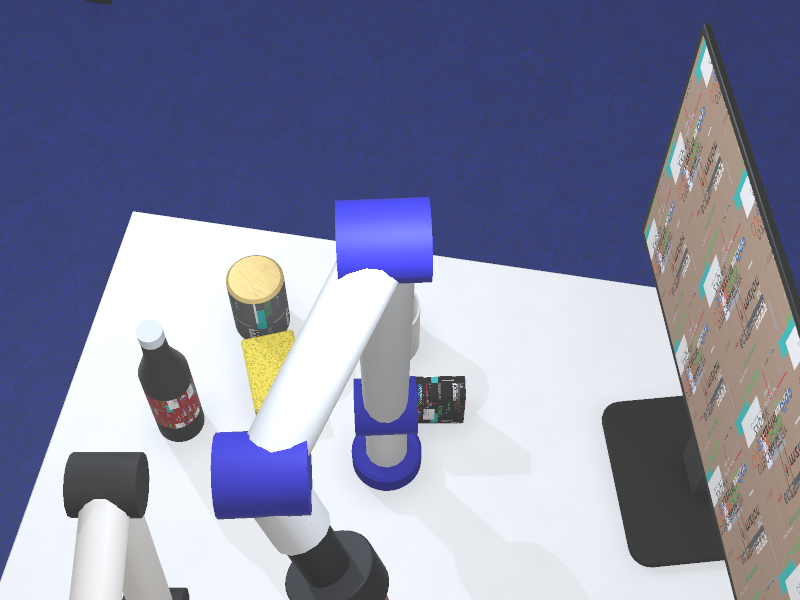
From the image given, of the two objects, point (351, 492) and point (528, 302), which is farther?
point (528, 302)

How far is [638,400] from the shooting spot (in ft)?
5.093

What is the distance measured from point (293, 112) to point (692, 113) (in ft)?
5.506

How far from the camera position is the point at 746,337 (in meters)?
1.206

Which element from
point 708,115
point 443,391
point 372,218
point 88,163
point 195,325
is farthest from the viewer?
point 88,163

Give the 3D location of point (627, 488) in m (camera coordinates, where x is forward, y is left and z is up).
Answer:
(1.489, -0.281, -0.233)

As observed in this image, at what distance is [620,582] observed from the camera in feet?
4.714

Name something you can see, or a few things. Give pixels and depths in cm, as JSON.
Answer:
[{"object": "box", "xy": [441, 399], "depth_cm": 148.8}, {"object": "can", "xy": [258, 296], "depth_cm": 151.8}]

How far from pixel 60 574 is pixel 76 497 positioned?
1.570ft

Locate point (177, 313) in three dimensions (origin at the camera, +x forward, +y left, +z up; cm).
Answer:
(163.3, 30.2, -1.8)

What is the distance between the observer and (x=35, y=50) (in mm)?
2980

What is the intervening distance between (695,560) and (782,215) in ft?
4.793

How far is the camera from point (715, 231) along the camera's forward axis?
1274mm

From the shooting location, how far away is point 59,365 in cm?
251.7

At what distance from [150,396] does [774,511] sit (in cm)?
71.7

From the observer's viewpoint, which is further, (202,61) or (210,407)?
(202,61)

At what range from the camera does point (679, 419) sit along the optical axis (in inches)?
60.55

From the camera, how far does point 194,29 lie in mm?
3017
